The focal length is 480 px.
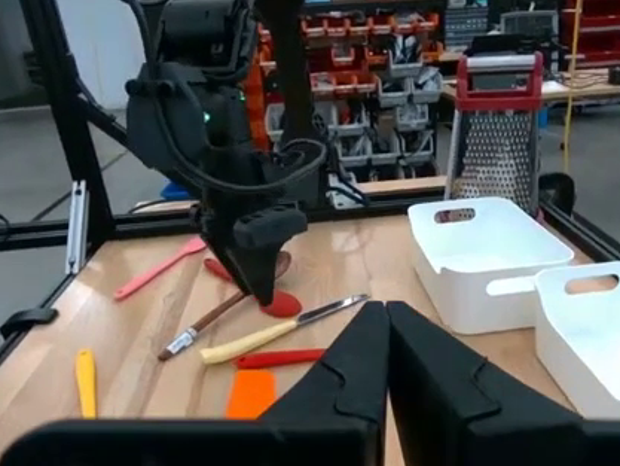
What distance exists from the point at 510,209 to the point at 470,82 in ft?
0.619

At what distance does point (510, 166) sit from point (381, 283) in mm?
264

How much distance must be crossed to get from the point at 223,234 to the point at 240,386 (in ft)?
0.454

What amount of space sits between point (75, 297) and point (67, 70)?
1.076ft

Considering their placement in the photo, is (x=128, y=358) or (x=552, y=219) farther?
(x=552, y=219)

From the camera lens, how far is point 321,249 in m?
0.733

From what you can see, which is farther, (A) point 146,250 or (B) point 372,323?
(A) point 146,250

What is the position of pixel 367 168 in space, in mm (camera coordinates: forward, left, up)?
(2418, -293, 319)

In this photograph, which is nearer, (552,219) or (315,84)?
(552,219)

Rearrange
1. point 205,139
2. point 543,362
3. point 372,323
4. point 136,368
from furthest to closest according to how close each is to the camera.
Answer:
1. point 136,368
2. point 543,362
3. point 205,139
4. point 372,323

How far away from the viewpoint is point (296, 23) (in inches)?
25.32

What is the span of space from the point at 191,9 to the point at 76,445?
16.76 inches

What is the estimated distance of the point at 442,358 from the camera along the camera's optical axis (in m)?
0.074

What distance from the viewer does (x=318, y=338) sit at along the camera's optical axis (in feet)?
1.724

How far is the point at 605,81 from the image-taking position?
2.358 meters

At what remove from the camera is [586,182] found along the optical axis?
3197 mm

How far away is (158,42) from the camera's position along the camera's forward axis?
41.3 cm

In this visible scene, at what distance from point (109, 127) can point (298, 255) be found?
345 millimetres

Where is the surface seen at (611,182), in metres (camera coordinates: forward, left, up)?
(3.150, -2.041, 0.342)

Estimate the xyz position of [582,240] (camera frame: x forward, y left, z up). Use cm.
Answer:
(64.5, -37.6, -1.0)

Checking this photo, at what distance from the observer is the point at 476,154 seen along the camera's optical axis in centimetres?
69.3

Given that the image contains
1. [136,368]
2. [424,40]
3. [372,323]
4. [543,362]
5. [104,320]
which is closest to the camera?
[372,323]

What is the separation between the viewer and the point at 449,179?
72.2cm
